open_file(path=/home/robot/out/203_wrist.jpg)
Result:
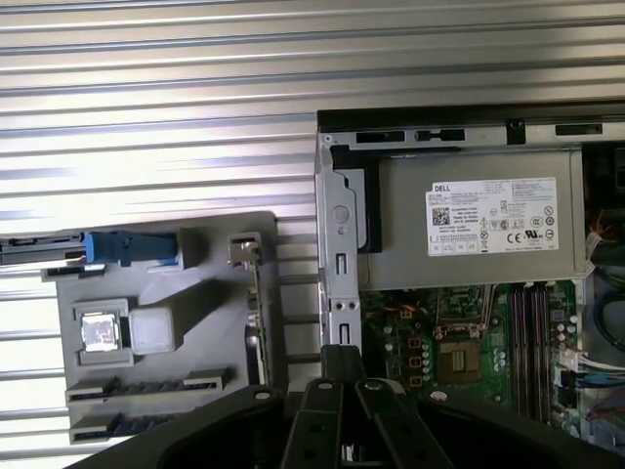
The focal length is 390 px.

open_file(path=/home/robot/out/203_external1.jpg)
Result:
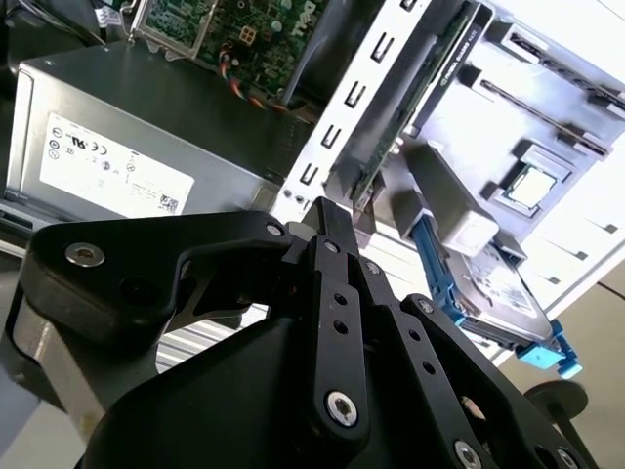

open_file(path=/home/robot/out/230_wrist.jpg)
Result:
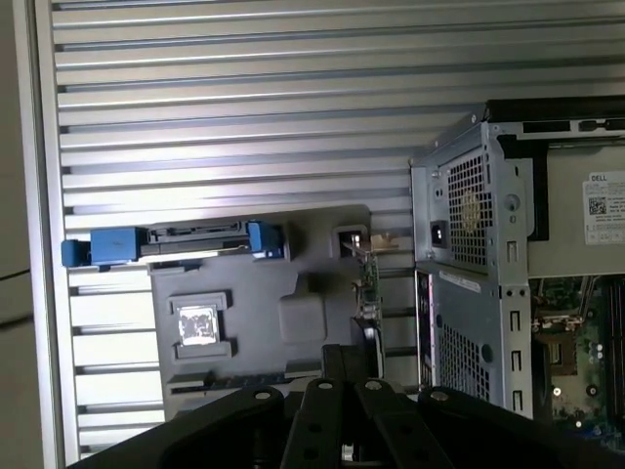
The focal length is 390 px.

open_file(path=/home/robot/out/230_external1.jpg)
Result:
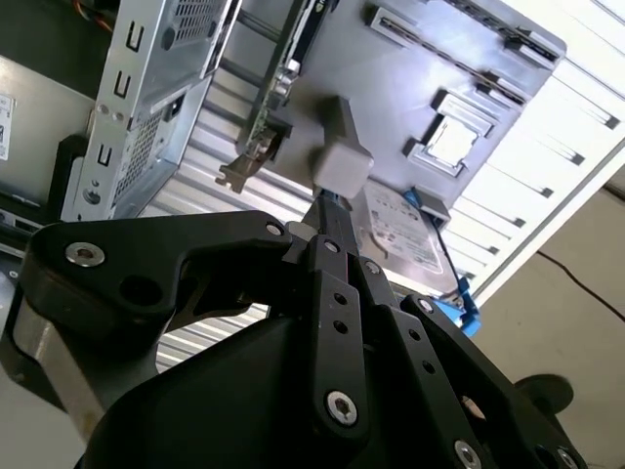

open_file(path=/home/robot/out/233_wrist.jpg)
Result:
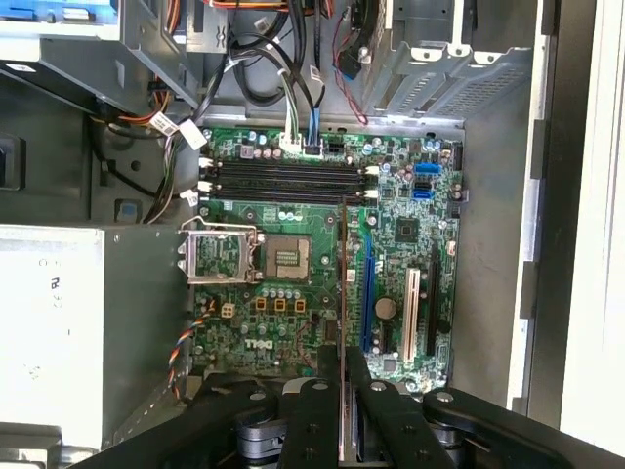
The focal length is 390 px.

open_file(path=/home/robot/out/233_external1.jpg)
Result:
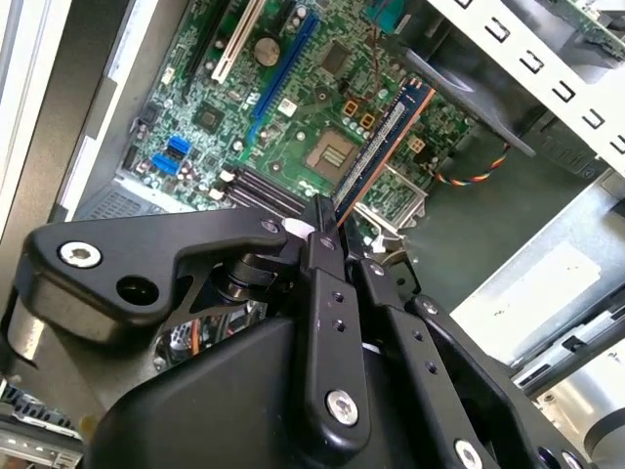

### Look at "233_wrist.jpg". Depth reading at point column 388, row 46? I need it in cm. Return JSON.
{"estimate_cm": 23.1}

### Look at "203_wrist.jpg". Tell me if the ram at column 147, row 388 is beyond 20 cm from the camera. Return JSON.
{"estimate": true}

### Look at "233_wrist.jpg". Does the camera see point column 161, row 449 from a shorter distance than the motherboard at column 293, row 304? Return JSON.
{"estimate": true}

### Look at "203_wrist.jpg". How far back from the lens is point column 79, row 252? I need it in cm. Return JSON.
{"estimate_cm": 22.4}

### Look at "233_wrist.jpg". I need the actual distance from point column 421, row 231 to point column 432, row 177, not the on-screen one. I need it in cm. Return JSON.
{"estimate_cm": 5.0}

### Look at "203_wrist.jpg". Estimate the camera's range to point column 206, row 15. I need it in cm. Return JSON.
{"estimate_cm": 37.4}

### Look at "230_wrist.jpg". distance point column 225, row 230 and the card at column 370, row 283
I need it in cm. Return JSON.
{"estimate_cm": 13.8}

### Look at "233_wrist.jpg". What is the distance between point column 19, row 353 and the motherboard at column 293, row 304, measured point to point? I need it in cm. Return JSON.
{"estimate_cm": 20.9}

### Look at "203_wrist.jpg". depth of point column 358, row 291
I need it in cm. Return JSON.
{"estimate_cm": 20.8}

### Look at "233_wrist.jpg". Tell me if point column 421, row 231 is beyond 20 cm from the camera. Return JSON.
{"estimate": true}

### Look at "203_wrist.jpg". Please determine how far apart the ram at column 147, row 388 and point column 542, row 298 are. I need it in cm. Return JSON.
{"estimate_cm": 38.4}

